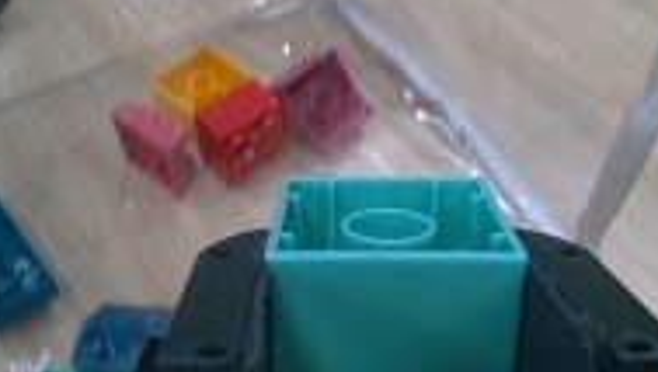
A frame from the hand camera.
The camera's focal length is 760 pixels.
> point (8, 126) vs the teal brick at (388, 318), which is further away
point (8, 126)
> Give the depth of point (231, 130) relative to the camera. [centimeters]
29.9
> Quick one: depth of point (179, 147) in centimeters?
30.3
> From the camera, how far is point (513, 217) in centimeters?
31.1
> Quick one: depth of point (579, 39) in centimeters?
37.5
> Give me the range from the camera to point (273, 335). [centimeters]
9.3
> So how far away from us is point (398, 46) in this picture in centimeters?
36.3
